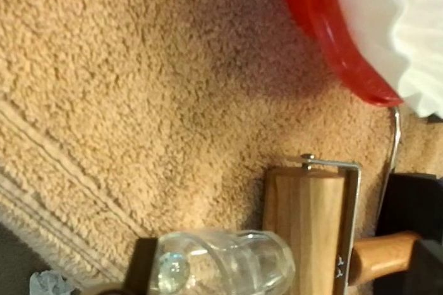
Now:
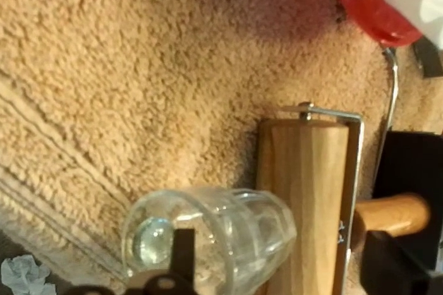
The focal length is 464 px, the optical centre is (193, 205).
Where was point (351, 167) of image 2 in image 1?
[349, 210]
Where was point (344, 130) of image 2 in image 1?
[340, 180]
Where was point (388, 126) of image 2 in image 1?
[391, 168]
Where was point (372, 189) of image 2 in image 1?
[375, 226]
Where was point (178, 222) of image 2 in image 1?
[192, 257]
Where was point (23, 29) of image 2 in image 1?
[70, 103]
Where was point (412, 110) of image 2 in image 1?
[415, 154]
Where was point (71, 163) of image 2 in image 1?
[104, 207]
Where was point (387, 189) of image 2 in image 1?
[388, 228]
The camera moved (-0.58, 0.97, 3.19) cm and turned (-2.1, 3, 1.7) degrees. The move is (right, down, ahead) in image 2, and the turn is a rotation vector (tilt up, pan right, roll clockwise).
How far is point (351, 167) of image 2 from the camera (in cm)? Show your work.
In image 1: (349, 210)
Lens distortion: small
Corrected for the turn = (349, 210) rotated by (2.1, -3, -1.7) degrees = (322, 189)
Shift in x = 322 − 351 = -29 px
Pixels from centre = 322 − 193 = 129 px
Depth = (focal length × move right − pixels from centre × move ahead) / shift = (464 × (-0.58) − 129 × 3.19) / (-29) = (-269.12 − 411.51) / (-29) = -680.63 / (-29) = 23.5 cm
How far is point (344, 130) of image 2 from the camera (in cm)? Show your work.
In image 1: (340, 180)
Lens distortion: small
Corrected for the turn = (340, 180) rotated by (2.1, -3, -1.7) degrees = (313, 159)
Shift in x = 313 − 344 = -31 px
Pixels from centre = 313 − 193 = 120 px
Depth = (focal length × move right − pixels from centre × move ahead) / shift = (464 × (-0.58) − 120 × 3.19) / (-31) = (-269.12 − 382.8) / (-31) = -651.92 / (-31) = 21.0 cm
